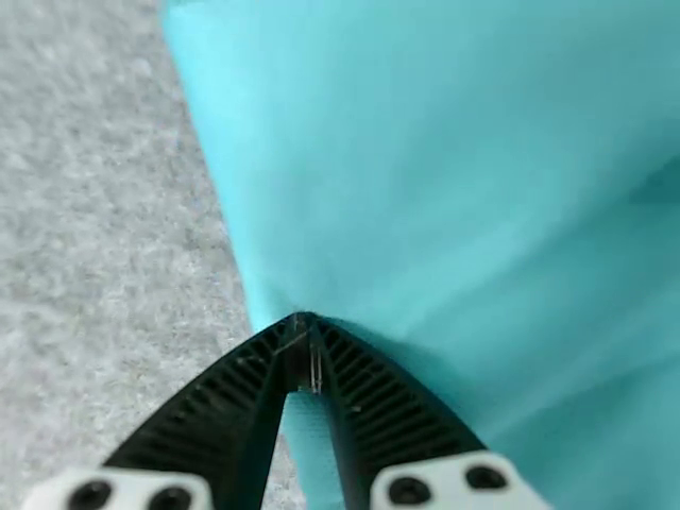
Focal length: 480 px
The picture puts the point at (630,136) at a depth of 4.5 inches.
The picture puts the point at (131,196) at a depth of 5.4 inches.
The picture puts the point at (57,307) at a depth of 5.9 inches.
